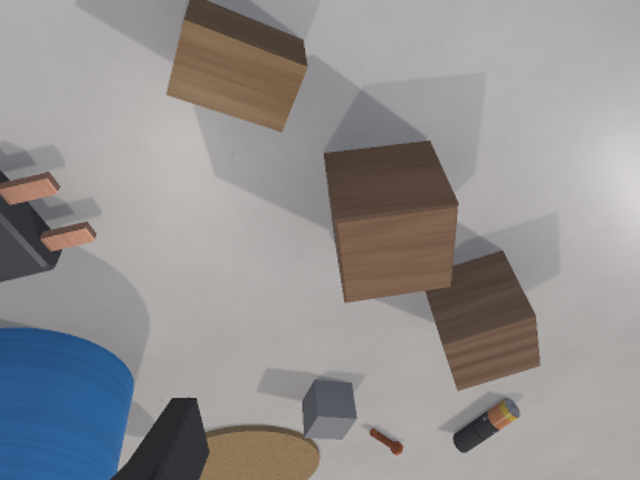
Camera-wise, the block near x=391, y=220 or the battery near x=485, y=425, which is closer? Looks like the block.
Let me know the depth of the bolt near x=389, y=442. I'd say 336mm.
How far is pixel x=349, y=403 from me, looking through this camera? About 281mm.
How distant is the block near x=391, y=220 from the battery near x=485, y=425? Looks like 226mm.
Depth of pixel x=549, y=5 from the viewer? Approximately 156mm.
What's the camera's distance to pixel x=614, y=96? It's 179mm away.
